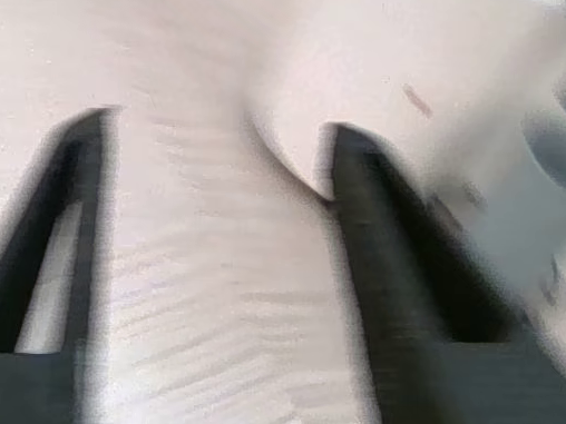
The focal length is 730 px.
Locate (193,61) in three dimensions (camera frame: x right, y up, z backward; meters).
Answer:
(-0.086, 0.145, -0.694)

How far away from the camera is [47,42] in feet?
2.094

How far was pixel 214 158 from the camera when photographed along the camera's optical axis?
620 mm

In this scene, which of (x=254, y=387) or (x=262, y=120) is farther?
(x=262, y=120)

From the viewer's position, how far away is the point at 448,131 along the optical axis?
543 millimetres

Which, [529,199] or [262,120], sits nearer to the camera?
[529,199]

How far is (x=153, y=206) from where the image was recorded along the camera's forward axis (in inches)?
22.10

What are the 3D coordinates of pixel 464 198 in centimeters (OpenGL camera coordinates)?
(13.0, 1.1, -57.3)

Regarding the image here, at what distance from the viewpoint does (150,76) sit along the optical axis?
0.660 metres

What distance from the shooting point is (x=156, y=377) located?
1.539 feet

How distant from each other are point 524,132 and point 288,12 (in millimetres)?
370

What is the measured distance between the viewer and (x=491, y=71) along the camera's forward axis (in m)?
0.503

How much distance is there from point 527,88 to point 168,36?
0.343m

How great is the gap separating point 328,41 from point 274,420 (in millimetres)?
268

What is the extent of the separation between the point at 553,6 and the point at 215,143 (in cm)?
28.2

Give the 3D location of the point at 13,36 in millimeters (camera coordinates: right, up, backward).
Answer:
(-242, 159, -626)

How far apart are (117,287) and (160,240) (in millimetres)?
58

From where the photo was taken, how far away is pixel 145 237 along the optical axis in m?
0.539

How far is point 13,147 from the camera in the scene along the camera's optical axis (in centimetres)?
54.3

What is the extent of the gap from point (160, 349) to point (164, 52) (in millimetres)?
320

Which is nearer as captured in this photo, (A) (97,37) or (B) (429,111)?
(B) (429,111)
